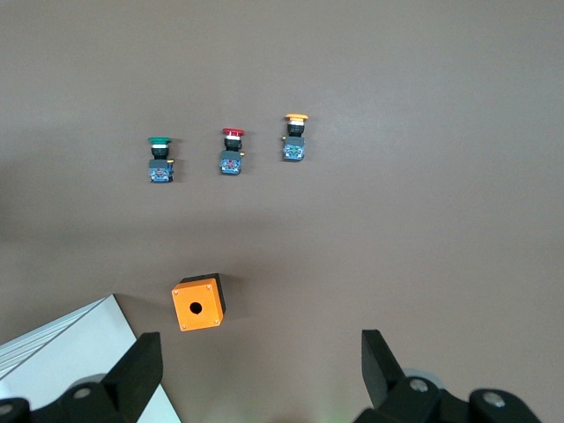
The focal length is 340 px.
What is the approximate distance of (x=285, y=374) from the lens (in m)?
0.677

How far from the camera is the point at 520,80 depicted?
59.0 cm

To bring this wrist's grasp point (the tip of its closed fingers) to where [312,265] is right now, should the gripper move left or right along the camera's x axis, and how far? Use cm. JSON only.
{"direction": "right", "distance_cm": 6.4}

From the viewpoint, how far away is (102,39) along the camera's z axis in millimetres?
590

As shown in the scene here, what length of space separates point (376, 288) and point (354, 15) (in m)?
0.490

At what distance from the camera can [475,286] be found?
64.6 cm

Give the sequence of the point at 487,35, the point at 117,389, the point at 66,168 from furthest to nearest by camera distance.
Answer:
the point at 66,168, the point at 487,35, the point at 117,389

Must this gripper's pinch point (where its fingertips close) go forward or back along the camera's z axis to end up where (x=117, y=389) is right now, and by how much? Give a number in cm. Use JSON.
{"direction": "back", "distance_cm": 5.0}

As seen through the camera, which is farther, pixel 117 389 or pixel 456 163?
pixel 456 163

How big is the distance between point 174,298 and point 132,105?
1.151ft

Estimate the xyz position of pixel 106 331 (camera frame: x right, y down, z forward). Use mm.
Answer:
(-307, 205, 584)

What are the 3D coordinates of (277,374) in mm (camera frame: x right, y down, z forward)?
(-14, 324, 678)

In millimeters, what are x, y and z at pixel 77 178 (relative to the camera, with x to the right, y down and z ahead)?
(-382, -64, 626)

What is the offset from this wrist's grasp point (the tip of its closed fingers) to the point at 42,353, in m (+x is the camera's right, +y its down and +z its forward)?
(-0.307, 0.126, 0.281)

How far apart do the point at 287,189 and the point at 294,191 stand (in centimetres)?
1.3

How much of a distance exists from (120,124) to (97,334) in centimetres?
36.5

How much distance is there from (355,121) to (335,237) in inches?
8.40

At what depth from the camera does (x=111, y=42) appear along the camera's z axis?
0.591 metres

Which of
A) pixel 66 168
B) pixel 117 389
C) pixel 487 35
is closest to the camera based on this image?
pixel 117 389

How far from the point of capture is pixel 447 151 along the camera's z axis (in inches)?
24.01

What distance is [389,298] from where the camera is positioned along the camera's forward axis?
651 millimetres

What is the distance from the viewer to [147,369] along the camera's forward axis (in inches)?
5.30

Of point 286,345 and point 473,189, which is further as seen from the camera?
point 286,345

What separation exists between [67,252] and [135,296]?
0.502 ft

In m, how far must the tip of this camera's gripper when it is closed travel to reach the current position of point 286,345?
0.542

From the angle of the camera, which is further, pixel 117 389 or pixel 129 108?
pixel 129 108

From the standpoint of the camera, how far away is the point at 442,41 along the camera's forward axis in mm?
583
